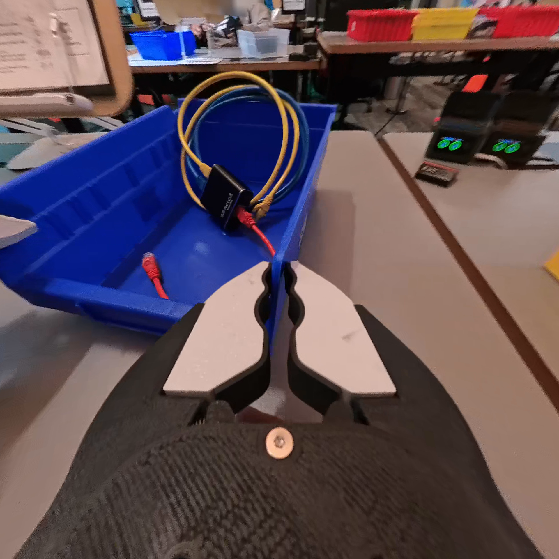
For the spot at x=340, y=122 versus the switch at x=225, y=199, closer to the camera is the switch at x=225, y=199.
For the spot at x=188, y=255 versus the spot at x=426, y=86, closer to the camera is the spot at x=188, y=255.
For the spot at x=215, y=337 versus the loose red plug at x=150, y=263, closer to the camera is the spot at x=215, y=337.
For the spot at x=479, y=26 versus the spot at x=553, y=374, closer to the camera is the spot at x=553, y=374.
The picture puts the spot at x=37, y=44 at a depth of 306 mm.
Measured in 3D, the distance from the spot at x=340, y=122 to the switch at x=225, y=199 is 2317 mm.
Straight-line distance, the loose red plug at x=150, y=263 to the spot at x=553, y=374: 354 mm.
